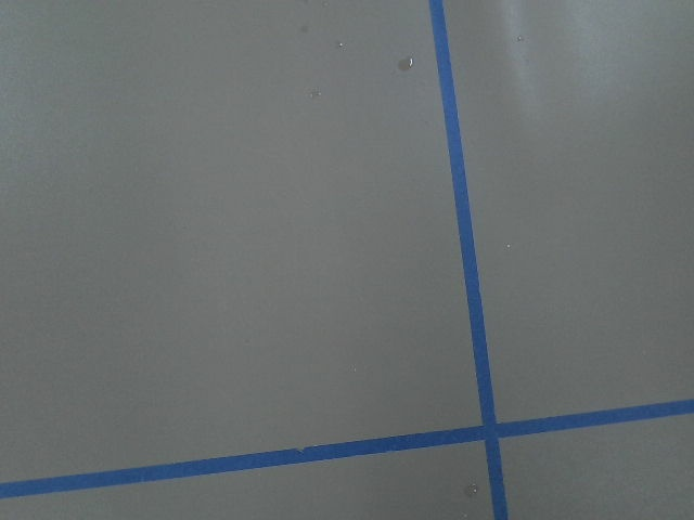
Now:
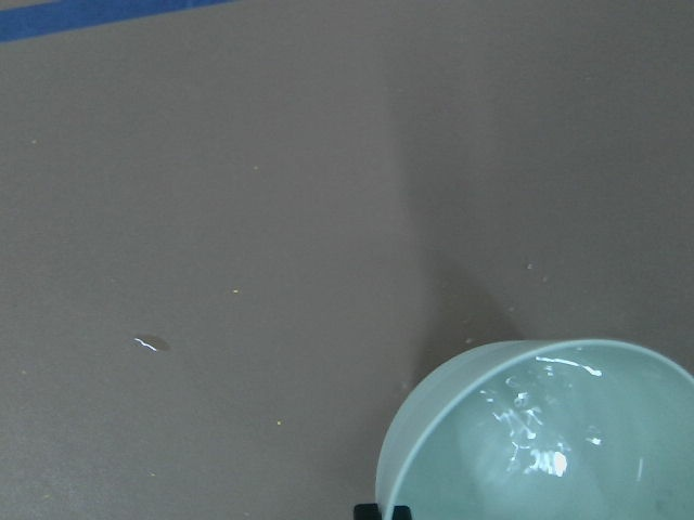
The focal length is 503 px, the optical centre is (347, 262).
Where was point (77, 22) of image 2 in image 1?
[86, 481]
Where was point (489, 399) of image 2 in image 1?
out of view
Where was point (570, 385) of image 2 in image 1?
out of view
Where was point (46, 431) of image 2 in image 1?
out of view
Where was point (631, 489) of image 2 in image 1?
out of view
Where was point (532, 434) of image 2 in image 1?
out of view
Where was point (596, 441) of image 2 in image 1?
out of view
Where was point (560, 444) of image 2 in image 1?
out of view
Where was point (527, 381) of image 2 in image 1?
out of view
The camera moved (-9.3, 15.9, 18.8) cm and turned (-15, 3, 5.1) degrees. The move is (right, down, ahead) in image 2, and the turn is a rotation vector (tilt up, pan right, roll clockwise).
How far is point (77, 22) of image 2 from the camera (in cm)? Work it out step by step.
Match in image 1: (86, 481)
Lens distortion: small
With the camera's turn undone = (86, 481) rotated by (15, -3, -5.1) degrees = (88, 363)
Parallax in y = 363 - 22 = 341 px
Pixels from centre = 363 - 262 = 101 px
Depth = (focal length * move down - pixels from centre * move ahead) / parallax = (503 * 15.9 - 101 * 18.8) / 341 = (7997.7 - 1898.8) / 341 = 6098.9 / 341 = 17.9 cm
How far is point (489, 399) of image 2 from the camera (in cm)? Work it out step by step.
Match in image 1: out of view, so can't triangulate
Estimated depth: about 19.8 cm
